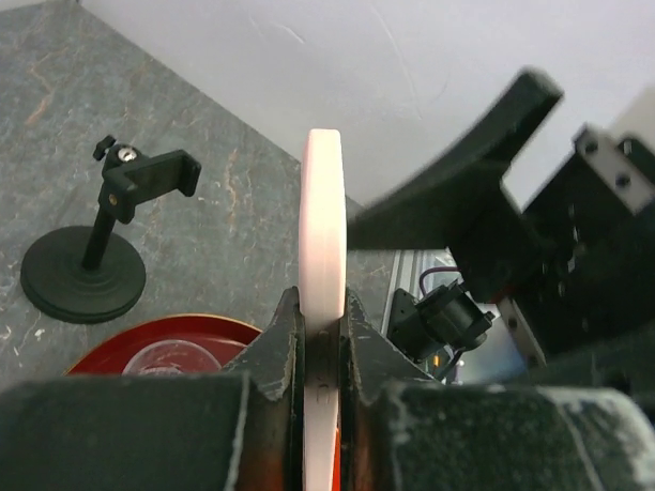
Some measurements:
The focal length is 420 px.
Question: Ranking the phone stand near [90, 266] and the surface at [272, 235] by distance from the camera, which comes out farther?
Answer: The surface at [272, 235].

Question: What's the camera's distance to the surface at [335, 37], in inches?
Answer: 26.8 in.

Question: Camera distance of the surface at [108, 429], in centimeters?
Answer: 3.2 cm.

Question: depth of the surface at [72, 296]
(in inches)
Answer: 15.6 in.

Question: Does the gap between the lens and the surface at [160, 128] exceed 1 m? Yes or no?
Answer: No.

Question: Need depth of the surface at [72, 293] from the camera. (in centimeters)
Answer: 39.8 cm.

